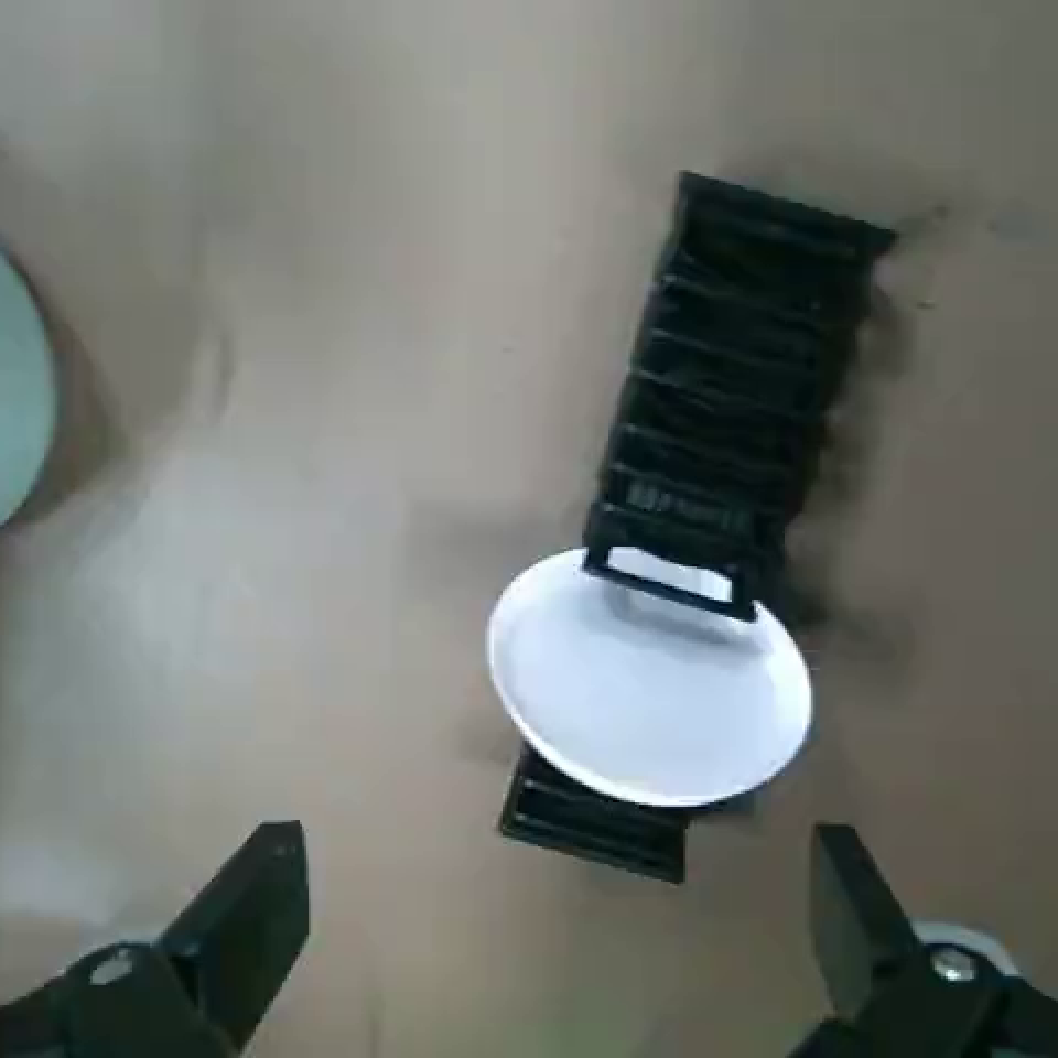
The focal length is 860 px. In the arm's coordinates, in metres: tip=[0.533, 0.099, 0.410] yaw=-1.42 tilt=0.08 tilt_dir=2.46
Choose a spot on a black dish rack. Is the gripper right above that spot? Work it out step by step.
Black dish rack: at (757, 298)
Where the gripper would land: (633, 522)
Error right in the image: about 0.073 m
Error up in the image: about 0.132 m
Image right, in the arm's axes = (cos(yaw), sin(yaw)) = (cos(-1.42), sin(-1.42)) = (0.150, -0.989)
Image up, in the arm's axes = (-sin(yaw), cos(yaw)) = (0.989, 0.150)
Move = error right * image right + error up * image up = 0.073 * (0.150, -0.989) + 0.132 * (0.989, 0.150) = (0.141, -0.052) m
New position = tip + move = (0.533, 0.099) + (0.141, -0.052) = (0.674, 0.047) m
Distance to move = sqrt(0.141^2 + (-0.052)^2) = 0.150 m
Lined up (within 0.02 m)? 0.150 >= 0.02, so no
